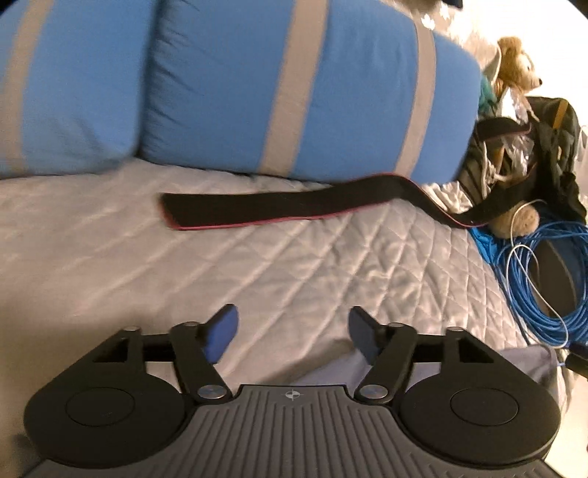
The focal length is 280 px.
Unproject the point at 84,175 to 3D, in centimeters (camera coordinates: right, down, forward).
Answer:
(-27.6, -9.5, 28.0)

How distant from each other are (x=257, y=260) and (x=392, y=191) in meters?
0.249

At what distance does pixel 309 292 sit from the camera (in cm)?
28.9

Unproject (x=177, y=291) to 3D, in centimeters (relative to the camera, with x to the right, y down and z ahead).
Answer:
(-10.7, 4.1, 24.0)

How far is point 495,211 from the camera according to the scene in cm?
45.1

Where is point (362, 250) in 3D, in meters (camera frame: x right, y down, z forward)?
(0.093, 0.005, 0.348)

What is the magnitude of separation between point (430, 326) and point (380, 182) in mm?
225

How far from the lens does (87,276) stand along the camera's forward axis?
0.203 metres

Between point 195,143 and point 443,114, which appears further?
point 443,114

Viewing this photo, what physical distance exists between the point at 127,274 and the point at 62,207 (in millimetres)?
139

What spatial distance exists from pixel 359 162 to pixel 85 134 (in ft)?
1.300

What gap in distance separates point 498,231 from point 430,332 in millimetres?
349

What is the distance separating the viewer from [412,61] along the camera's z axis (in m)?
0.335

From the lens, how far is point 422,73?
34.8cm

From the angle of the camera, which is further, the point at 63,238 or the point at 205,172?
the point at 205,172

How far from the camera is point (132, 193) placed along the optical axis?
287 millimetres

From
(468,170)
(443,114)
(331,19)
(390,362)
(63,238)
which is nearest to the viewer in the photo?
(390,362)

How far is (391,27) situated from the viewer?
11.86 inches

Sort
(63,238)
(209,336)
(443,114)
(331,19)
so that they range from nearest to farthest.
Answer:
(209,336) < (63,238) < (331,19) < (443,114)

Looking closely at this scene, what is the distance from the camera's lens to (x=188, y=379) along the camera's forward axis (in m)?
0.065

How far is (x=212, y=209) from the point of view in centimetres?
31.0

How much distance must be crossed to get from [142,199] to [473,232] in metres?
0.579
